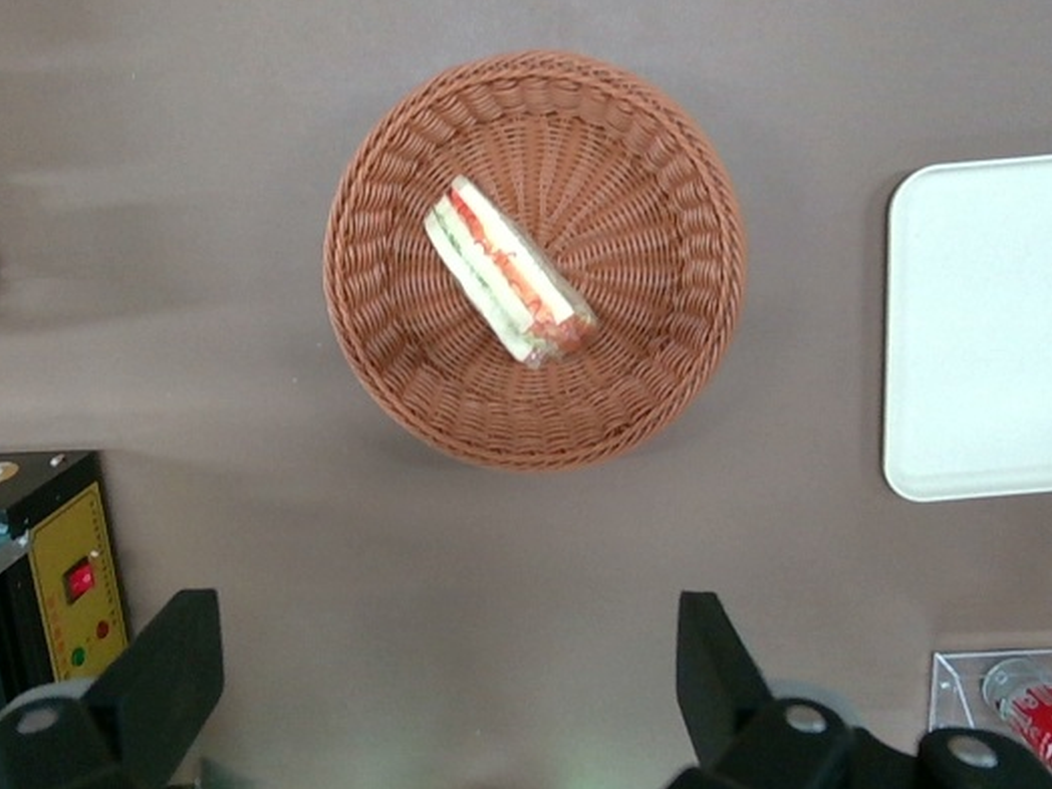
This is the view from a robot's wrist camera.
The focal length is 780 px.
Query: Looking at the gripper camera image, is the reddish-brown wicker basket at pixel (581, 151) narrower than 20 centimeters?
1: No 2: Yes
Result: 1: No
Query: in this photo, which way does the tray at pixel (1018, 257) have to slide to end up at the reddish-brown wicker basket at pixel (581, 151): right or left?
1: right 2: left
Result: 2: left
